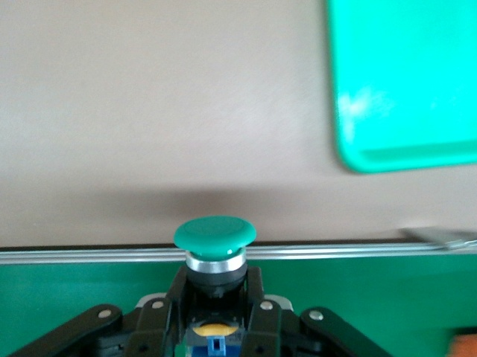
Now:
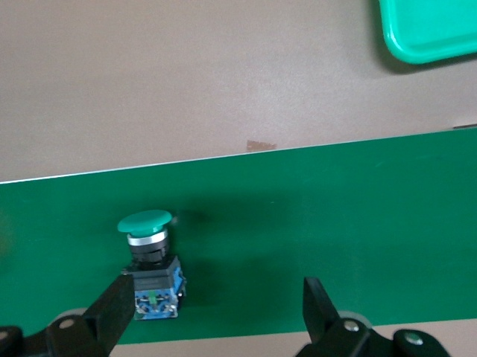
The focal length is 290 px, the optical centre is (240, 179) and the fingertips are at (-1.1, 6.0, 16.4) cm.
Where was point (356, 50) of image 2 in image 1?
[313, 149]
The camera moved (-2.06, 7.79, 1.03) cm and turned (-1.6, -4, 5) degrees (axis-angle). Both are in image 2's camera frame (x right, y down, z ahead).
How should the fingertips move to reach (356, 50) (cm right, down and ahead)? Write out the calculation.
Match in image 1: (313, 149)
Lens distortion: small
Corrected for the turn = (313, 149) rotated by (1.6, 4, -5) degrees = (332, 133)
Parallax in y = 133 - 50 = 83 px
Pixels from centre = 133 - 179 = -46 px
Depth = (focal length * move down - pixels from centre * move ahead) / parallax = (290 * 7.79 - (-46) * 1.03) / 83 = (2259.1 - (-47.38)) / 83 = 2306.48 / 83 = 27.8 cm
Right of the camera ~ 11.3 cm
Down from the camera ~ -12.5 cm
From the fingertips = (right, down, depth) - fingertips = (11.3, -12.5, 27.8) - (-1.1, 6.0, 16.4) = (12.4, -18.5, 11.4) cm
Between the fingers? no
